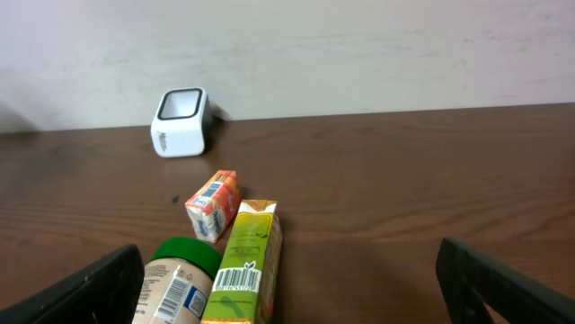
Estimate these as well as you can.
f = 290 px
Please report the left/right offset of the jar at [182, 266] from the gripper. Roughly is fine.

left by 8 cm

gripper pushed 18 cm where it points... still short of the jar at [182, 266]? (yes/no)

no

